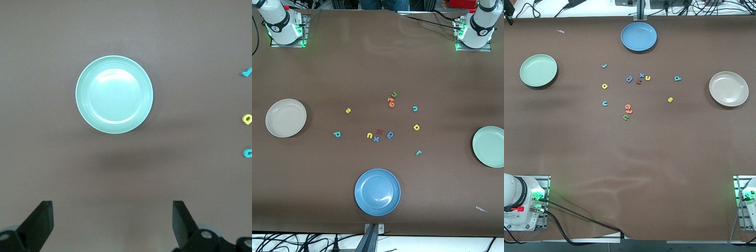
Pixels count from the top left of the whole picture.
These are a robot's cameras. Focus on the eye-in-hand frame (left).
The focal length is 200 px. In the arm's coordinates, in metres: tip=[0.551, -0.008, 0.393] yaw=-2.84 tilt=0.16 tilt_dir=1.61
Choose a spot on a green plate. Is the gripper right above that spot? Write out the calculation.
Green plate: at (114, 94)
Spot straight below the gripper: (128, 116)
Error right in the picture: about -0.036 m
Error up in the picture: about 0.060 m
Picture right, in the arm's axes = (cos(yaw), sin(yaw)) = (cos(-2.84), sin(-2.84)) = (-0.955, -0.297)
Picture up, in the arm's axes = (-sin(yaw), cos(yaw)) = (0.297, -0.955)
Move = error right * picture right + error up * picture up = -0.036 * (-0.955, -0.297) + 0.060 * (0.297, -0.955) = (0.052, -0.047) m
Target = tip + move = (0.551, -0.008) + (0.052, -0.047) = (0.603, -0.055) m
Length of the move = sqrt(0.052^2 + (-0.047)^2) = 0.070 m
Lined up (within 0.02 m)? 0.070 >= 0.02, so no
